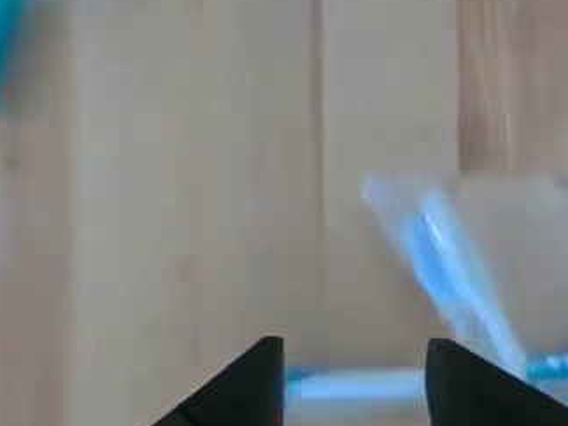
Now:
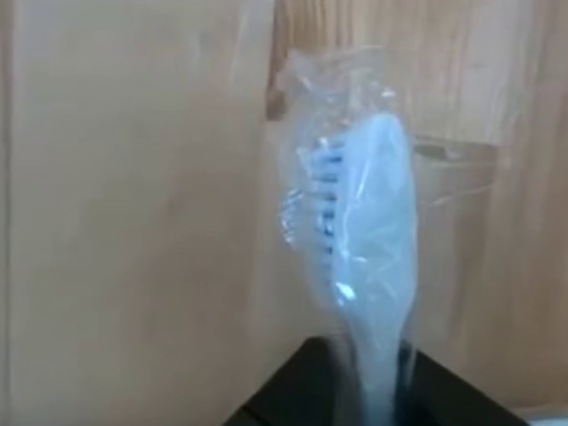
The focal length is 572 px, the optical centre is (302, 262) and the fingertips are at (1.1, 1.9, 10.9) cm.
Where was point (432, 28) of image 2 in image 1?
[552, 115]
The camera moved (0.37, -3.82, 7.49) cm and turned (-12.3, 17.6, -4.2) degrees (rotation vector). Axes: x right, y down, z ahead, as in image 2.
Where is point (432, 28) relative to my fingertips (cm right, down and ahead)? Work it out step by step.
Same point in image 1: (552, 115)
Lens distortion: small
With the camera's turn undone = (552, 115) rotated by (12.3, -17.6, 4.2) degrees = (387, 6)
Parallax in x = 387 - 432 = -45 px
Pixels from centre = 387 - 302 = 85 px
Depth = (focal length × move right - pixels from centre × move ahead) / parallax = (572 × 0.37 - 85 × 7.49) / (-45) = (211.64 - 636.65) / (-45) = -425.01 / (-45) = 9.4 cm
Right of the camera = (x - centre x) × depth / focal length = (432 - 302) × 9.4 / 572 = 2.1 cm
Down from the camera = (y - centre y) × depth / focal length = (28 - 262) × 9.4 / 572 = -3.8 cm
Offset = (right, down, depth) - fingertips = (2.1, -3.8, 9.4) - (1.1, 1.9, 10.9) = (1.0, -5.7, -1.5) cm
If I closed now, would that point be between the fingertips? no
